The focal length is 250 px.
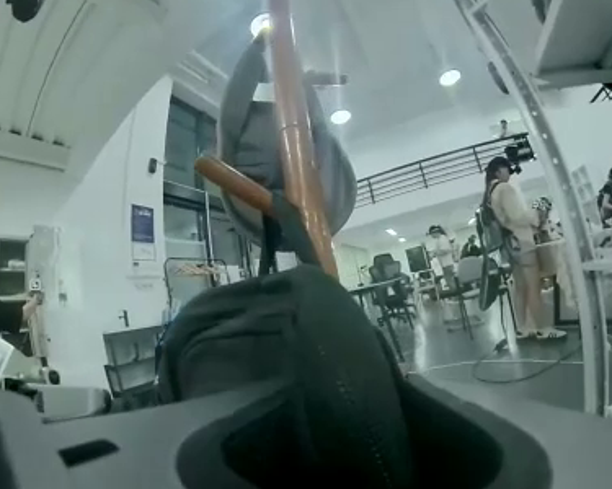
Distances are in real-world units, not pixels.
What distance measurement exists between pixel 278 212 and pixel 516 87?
58.4cm

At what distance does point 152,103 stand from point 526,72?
4302 mm

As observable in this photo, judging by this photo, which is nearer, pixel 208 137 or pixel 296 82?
pixel 296 82

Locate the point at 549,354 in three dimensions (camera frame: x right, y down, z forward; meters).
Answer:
(1.553, 0.733, 1.022)

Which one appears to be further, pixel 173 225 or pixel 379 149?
pixel 379 149

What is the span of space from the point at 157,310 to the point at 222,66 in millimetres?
4026

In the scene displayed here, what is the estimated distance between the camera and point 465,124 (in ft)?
15.639

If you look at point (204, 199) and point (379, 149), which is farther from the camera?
point (379, 149)

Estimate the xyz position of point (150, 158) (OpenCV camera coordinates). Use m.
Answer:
(-2.102, -1.131, 3.088)

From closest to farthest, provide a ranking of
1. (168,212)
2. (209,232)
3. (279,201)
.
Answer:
1. (279,201)
2. (168,212)
3. (209,232)

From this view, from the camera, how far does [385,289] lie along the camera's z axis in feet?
11.462

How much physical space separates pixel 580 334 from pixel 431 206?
449.1 centimetres

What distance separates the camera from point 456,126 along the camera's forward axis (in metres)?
4.870

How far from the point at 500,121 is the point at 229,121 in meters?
6.923

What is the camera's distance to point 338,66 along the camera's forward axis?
405.6 centimetres

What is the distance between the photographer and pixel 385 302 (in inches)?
138.80

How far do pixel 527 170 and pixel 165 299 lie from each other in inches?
271.25

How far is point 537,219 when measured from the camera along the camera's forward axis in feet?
4.062

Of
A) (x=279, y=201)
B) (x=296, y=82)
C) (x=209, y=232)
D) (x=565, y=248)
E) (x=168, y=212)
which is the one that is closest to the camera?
(x=279, y=201)

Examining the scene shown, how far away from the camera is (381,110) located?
513.1cm

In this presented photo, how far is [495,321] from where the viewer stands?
2063mm

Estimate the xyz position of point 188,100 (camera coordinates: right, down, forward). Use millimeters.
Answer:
(-2209, -2578, 4087)

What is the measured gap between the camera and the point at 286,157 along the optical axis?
22.4 cm
